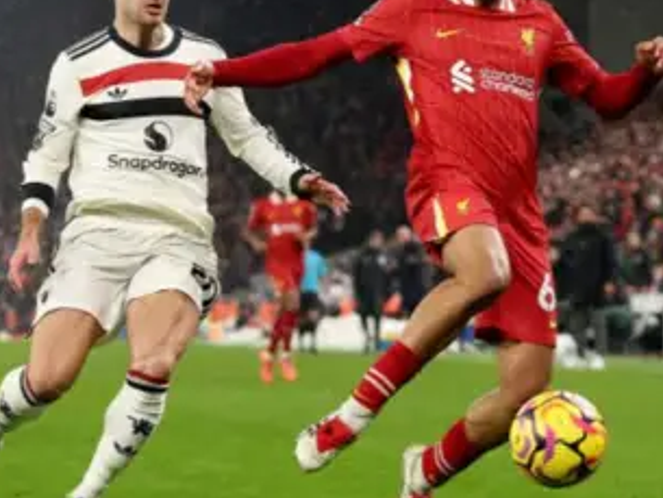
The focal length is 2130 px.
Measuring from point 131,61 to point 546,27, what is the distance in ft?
5.49

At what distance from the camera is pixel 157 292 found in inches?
330

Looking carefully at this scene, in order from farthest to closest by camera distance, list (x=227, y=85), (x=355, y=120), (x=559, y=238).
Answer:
(x=355, y=120), (x=559, y=238), (x=227, y=85)

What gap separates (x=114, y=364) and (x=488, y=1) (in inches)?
870

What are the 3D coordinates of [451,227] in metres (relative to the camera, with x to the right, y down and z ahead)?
(0.45, -0.08, 7.95)

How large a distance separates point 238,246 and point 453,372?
77.9 ft

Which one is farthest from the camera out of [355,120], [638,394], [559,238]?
[355,120]

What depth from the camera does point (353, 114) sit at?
52.8 metres

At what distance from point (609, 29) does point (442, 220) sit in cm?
3781

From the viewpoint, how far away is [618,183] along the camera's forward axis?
42729 millimetres

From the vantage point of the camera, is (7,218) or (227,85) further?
(7,218)

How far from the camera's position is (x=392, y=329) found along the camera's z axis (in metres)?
38.5

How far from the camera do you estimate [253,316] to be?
154 ft

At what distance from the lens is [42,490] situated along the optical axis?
10.8m

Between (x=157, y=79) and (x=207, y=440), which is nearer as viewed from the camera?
(x=157, y=79)

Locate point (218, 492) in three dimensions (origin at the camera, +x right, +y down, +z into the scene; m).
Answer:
(-0.57, 1.22, 10.75)

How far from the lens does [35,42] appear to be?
174ft

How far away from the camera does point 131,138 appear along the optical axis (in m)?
8.54

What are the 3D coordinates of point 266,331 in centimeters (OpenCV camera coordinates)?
(-114, 144, 3732)

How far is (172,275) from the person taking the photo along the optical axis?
8.45 metres

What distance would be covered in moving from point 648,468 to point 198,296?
4.51 meters

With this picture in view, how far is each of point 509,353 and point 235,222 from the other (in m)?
42.9
